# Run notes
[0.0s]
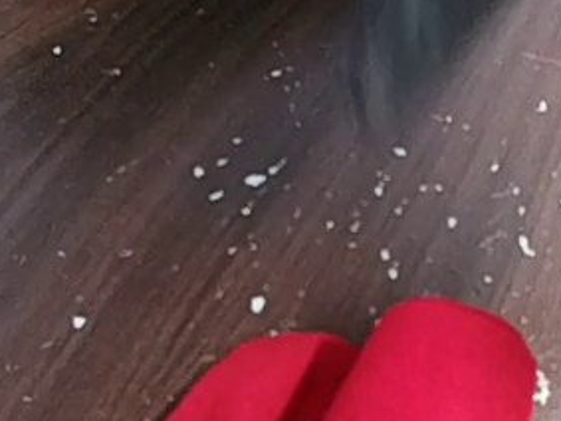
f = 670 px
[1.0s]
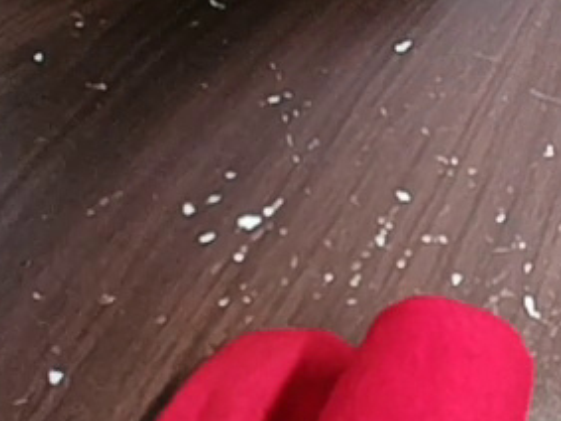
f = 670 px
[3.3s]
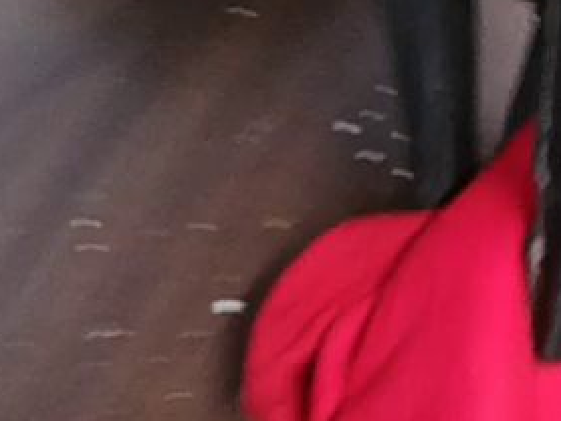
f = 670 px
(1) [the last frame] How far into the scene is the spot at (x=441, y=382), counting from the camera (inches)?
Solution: The camera is 3.5 in from the spot at (x=441, y=382).
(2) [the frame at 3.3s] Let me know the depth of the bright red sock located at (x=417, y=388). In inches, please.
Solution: Approximately 3.6 in.
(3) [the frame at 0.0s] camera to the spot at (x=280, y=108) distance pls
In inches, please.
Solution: Estimated at 8.0 in.
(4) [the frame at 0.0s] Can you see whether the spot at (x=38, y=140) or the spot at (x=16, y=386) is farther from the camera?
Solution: The spot at (x=38, y=140) is more distant.
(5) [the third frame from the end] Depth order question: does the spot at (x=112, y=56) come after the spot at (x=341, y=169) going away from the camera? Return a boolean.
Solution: true
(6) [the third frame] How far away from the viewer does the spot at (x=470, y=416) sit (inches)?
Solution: 3.3 in or so.
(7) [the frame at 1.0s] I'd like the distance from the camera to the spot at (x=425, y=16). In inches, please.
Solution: Depth: 9.9 in.
